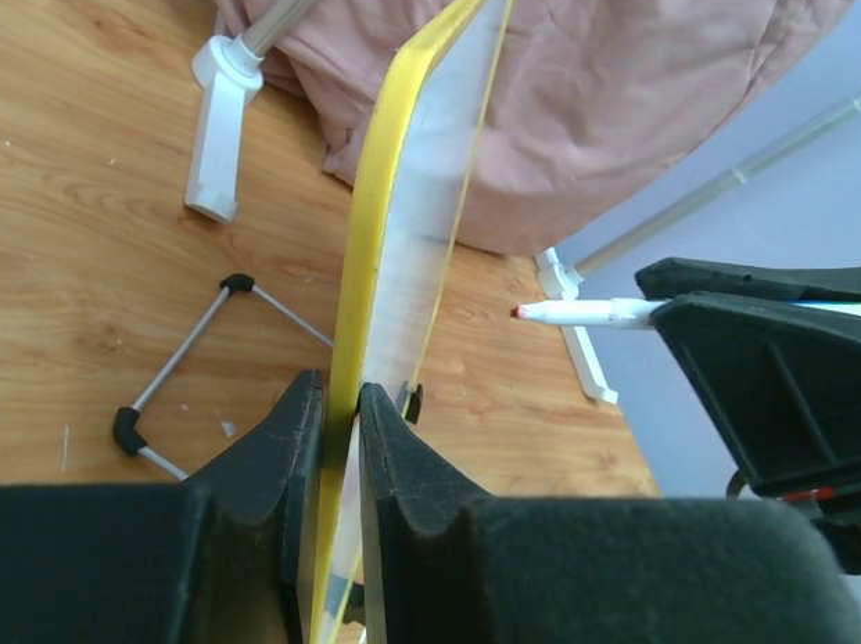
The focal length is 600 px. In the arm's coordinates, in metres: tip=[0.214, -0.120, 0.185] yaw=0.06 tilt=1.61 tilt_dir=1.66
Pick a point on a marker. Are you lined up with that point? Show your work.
Marker: pixel (591, 313)
Going straight down, the gripper lands at: (340, 393)
Error right in the image ~ 0.067 m
Error up in the image ~ 0.040 m
Image right, in the arm's axes = (cos(yaw), sin(yaw)) = (cos(0.06), sin(0.06)) = (0.998, 0.060)
Image up, in the arm's axes = (-sin(yaw), cos(yaw)) = (-0.060, 0.998)
Move = error right * image right + error up * image up = 0.067 * (0.998, 0.060) + 0.040 * (-0.060, 0.998) = (0.064, 0.044) m
New position = tip + move = (0.214, -0.120) + (0.064, 0.044) = (0.278, -0.076) m
Length of the move = sqrt(0.064**2 + 0.044**2) = 0.078 m
Lined up (within 0.02 m)? 0.078 >= 0.02, so no
